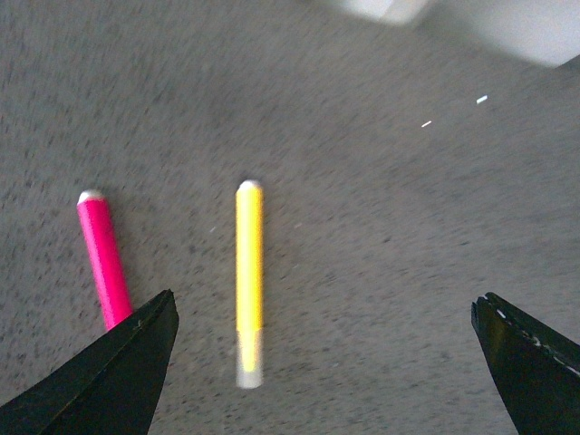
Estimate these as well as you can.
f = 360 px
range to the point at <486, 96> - 0.306 m
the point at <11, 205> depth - 0.220 m
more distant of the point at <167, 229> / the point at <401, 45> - the point at <401, 45>
